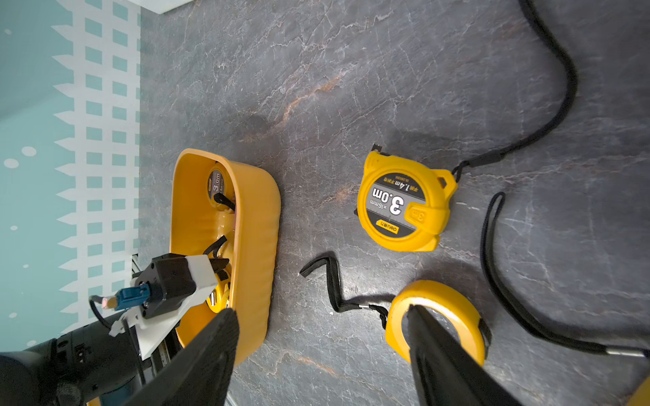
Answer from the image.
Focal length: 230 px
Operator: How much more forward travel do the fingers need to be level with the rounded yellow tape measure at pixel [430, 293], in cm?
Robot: It's 4.4 centimeters.
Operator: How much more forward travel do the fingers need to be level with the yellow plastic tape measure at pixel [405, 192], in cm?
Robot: It's 7.3 centimeters.
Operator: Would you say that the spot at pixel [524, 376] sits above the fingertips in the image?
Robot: No.
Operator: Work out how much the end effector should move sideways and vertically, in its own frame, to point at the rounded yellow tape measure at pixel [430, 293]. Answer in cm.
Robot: To center the rounded yellow tape measure at pixel [430, 293] on the tool axis, the gripper moves 7.0 centimeters right and 3.1 centimeters down.
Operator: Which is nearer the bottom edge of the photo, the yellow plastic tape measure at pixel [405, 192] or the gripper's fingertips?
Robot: The gripper's fingertips are closer to the bottom edge than the yellow plastic tape measure at pixel [405, 192].
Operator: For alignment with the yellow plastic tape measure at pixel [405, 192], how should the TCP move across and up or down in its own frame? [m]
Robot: The in-plane displacement from the gripper axis to the yellow plastic tape measure at pixel [405, 192] amounts to 0.055 meters right and 0.023 meters up.
